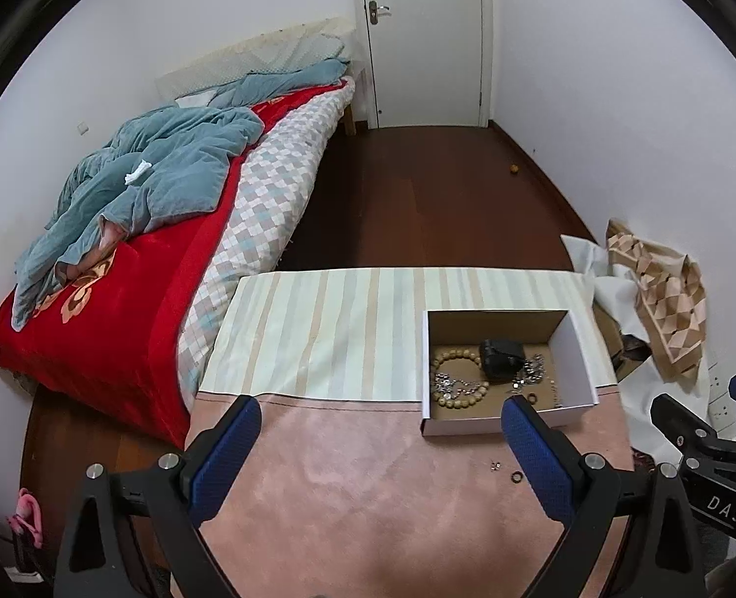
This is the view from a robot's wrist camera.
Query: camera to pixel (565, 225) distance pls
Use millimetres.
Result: 1154 millimetres.
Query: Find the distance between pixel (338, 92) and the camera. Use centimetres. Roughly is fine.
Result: 127 centimetres.
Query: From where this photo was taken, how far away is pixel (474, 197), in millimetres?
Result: 1324 millimetres.
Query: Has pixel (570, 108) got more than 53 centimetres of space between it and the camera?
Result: Yes.
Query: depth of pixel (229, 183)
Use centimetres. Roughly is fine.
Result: 61 centimetres.
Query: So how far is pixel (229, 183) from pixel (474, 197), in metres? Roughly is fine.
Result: 1.11 metres.
